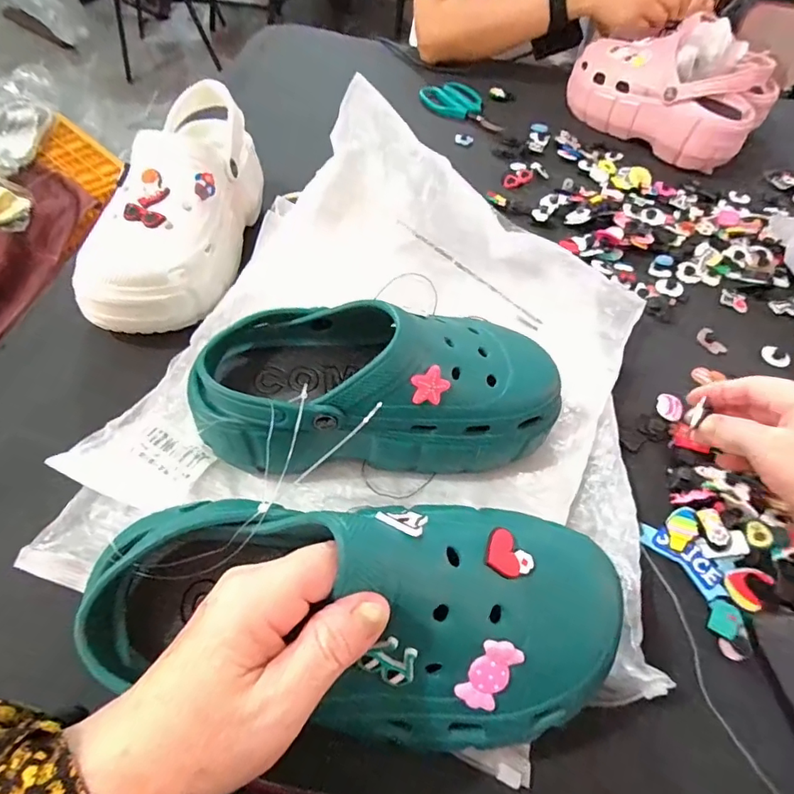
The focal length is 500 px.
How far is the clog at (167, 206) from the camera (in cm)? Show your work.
Opposite edges: (225, 84), (103, 329)
Real span ≈ 24.0 cm
Span in pixels = √((225 - 103)² + (329 - 84)²) = 274 px
Distance = focal length · real span / span in pixels = 500 · 24.0 / 274 = 43.8 cm
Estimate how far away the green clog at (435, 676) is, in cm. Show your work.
Opposite edges: (74, 618), (621, 635)
Real span ≈ 27.6 cm
Span in pixels = √((621 - 74)² + (635 - 618)²) = 547 px
Distance = focal length · real span / span in pixels = 500 · 27.6 / 547 = 25.2 cm
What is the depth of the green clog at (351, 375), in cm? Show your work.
Opposite edges: (188, 387), (562, 387)
Real span ≈ 26.0 cm
Span in pixels = 562 - 188 = 374 px
Distance = focal length · real span / span in pixels = 500 · 26.0 / 374 = 34.8 cm
